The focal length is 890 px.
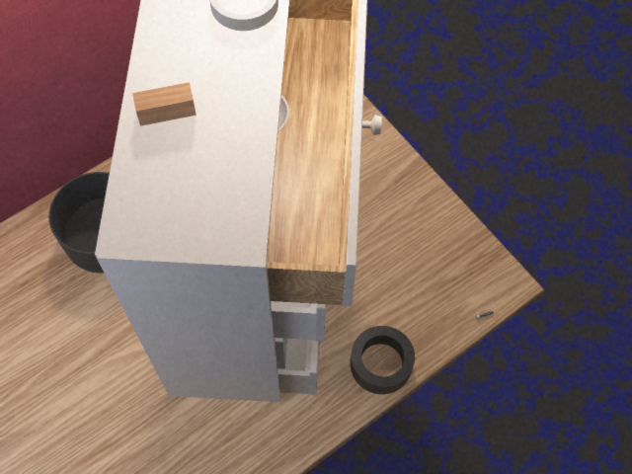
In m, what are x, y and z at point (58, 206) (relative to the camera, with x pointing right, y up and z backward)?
(-0.484, 0.057, -1.670)

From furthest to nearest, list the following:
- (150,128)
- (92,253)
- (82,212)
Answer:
(82,212) > (92,253) > (150,128)

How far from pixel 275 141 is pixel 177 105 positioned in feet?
0.425

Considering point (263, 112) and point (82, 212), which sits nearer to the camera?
point (263, 112)

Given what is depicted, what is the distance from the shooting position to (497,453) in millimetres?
2201

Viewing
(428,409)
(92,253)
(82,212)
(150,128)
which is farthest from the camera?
(428,409)

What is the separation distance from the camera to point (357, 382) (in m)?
1.590

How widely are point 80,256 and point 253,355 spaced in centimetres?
45.5

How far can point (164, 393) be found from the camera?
62.38 inches

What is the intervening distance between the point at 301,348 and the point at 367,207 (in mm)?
321

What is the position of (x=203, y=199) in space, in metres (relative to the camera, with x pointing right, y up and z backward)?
(-0.137, 0.045, -1.081)

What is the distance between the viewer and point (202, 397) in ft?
5.181

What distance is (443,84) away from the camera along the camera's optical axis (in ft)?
8.798

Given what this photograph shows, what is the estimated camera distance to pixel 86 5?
1.770 m

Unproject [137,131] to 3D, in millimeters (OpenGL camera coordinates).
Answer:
(-225, 133, -1123)

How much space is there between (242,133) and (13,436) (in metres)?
0.775

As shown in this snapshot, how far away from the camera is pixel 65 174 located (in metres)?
2.158

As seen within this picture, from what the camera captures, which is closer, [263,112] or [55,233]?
[263,112]

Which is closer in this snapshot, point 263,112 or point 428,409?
point 263,112

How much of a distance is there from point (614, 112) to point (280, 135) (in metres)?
1.662

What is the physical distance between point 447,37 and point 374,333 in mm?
1449

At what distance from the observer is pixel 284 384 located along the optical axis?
153.1 centimetres

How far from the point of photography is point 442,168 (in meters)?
2.554
